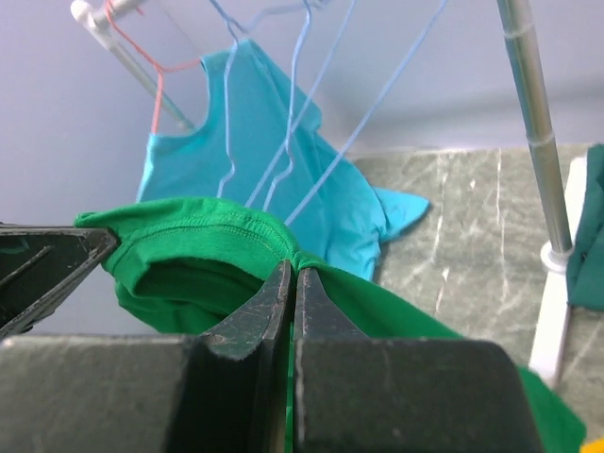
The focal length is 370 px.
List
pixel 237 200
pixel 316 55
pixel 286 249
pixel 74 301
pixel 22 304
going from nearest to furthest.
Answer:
pixel 286 249
pixel 22 304
pixel 237 200
pixel 74 301
pixel 316 55

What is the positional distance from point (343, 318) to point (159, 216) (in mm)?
164

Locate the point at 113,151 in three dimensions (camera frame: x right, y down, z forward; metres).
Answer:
(-0.393, -0.147, 0.740)

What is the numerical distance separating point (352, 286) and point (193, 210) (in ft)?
0.34

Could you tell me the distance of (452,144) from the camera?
0.79 meters

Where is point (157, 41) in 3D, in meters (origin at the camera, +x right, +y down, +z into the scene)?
(-0.327, -0.395, 0.791)

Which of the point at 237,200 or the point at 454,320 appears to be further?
the point at 237,200

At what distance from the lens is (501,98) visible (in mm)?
656

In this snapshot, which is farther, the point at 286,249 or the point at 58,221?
the point at 58,221

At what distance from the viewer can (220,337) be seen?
0.07m

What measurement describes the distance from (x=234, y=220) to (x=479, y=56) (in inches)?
23.82

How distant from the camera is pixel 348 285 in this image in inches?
5.99

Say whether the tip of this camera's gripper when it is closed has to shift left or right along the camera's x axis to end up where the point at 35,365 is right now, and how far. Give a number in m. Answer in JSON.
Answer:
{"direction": "left", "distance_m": 0.019}

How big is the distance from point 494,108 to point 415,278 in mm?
348

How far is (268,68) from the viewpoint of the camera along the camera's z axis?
0.70 metres

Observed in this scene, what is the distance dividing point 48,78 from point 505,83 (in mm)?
799

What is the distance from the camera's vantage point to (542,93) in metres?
0.33

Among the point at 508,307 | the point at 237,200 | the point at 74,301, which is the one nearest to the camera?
the point at 508,307

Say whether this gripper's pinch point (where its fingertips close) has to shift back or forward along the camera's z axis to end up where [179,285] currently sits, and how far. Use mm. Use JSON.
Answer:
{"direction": "forward", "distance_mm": 64}

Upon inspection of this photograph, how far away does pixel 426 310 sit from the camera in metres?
0.60

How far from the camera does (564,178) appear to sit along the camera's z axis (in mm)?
609

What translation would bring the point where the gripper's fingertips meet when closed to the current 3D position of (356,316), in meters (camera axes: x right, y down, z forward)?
(0.026, 0.021, 0.010)

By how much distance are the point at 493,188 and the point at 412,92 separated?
244mm

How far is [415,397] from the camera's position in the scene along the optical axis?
3.0 cm

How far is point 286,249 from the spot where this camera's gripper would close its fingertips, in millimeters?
11

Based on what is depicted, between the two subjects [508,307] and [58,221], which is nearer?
[508,307]

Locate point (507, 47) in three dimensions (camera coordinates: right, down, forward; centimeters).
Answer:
(16.6, -14.8, 30.7)
